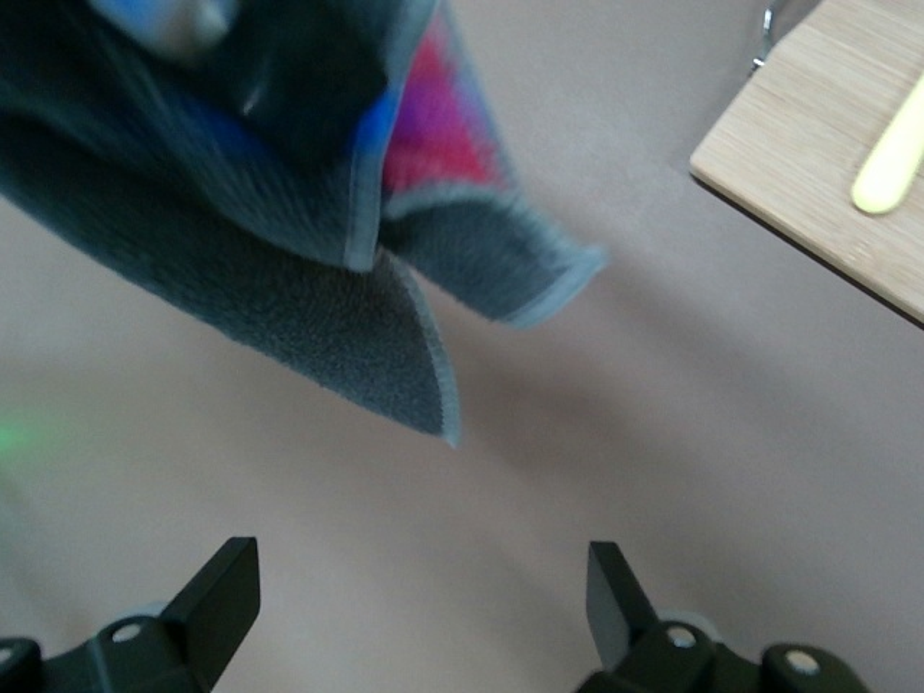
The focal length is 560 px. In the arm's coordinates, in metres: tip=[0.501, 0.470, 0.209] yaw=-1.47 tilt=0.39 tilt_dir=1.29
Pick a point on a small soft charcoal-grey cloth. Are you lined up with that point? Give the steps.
Small soft charcoal-grey cloth: at (275, 234)
Going straight down, the gripper lands at: (564, 448)
Error right in the image ≈ -0.030 m
Error up in the image ≈ 0.090 m
Image right, in the arm's axes = (cos(yaw), sin(yaw)) = (cos(-1.47), sin(-1.47)) = (0.101, -0.995)
Image up, in the arm's axes = (-sin(yaw), cos(yaw)) = (0.995, 0.101)
Move = error right × image right + error up × image up = -0.030 × (0.101, -0.995) + 0.090 × (0.995, 0.101) = (0.087, 0.039) m
New position = tip + move = (0.501, 0.470) + (0.087, 0.039) = (0.588, 0.509) m
Length of the move = √(0.087² + 0.039²) = 0.095 m
Lined up (within 0.02 m)? 0.095 ≥ 0.02, so no
